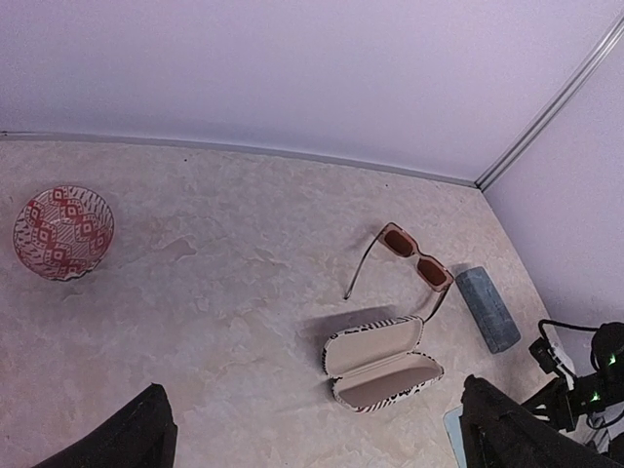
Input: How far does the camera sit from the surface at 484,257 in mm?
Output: 683 mm.
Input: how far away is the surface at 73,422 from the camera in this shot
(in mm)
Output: 240 mm.
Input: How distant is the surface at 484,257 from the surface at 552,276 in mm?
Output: 256 mm.
